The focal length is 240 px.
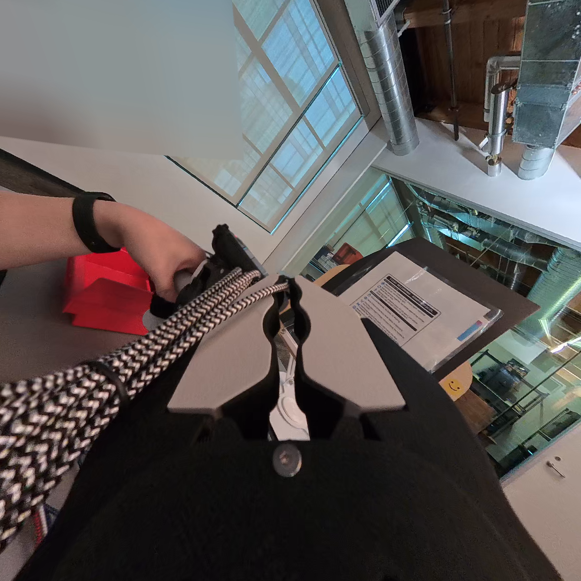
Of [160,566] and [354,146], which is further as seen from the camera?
[354,146]

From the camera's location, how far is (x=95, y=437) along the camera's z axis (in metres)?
0.05

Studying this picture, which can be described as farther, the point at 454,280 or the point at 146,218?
the point at 454,280

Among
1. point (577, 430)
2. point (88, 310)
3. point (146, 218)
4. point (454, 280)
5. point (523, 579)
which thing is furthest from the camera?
point (577, 430)

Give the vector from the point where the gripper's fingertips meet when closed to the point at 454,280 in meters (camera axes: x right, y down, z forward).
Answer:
(0.346, -0.014, 0.366)

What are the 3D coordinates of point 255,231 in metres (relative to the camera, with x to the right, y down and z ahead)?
(-0.507, -0.850, 3.538)

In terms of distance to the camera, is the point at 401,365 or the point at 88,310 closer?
the point at 401,365

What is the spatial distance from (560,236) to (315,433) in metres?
2.81

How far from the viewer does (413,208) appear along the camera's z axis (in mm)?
4716

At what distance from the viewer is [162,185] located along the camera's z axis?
8.454 ft

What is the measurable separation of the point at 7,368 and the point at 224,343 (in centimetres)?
35.1

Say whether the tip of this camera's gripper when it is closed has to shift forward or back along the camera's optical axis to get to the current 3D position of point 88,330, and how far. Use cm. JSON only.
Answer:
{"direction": "forward", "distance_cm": 22.6}

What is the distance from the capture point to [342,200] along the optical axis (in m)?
3.43

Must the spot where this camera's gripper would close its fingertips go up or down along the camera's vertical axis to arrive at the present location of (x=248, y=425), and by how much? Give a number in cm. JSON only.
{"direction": "down", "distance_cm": 4.7}

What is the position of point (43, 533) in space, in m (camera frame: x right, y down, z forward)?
(-0.201, 0.198, 0.199)

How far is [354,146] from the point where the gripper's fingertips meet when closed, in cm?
405.4

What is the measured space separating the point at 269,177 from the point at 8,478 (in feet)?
11.62

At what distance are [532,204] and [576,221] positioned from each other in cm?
33.9

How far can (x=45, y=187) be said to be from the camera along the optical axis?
2010 millimetres

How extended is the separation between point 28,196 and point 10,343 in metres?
0.17

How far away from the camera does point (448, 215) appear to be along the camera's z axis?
391.0cm

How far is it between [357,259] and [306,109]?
2345mm

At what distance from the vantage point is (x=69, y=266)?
1.281 feet

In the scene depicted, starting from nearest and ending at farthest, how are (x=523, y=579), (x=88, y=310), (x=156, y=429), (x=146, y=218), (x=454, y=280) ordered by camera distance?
(x=523, y=579)
(x=156, y=429)
(x=146, y=218)
(x=88, y=310)
(x=454, y=280)

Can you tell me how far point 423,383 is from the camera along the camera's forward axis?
7.0 centimetres

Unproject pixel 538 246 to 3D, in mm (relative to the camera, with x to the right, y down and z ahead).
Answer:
(3410, -610, 3352)

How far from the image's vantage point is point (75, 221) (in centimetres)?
25.6
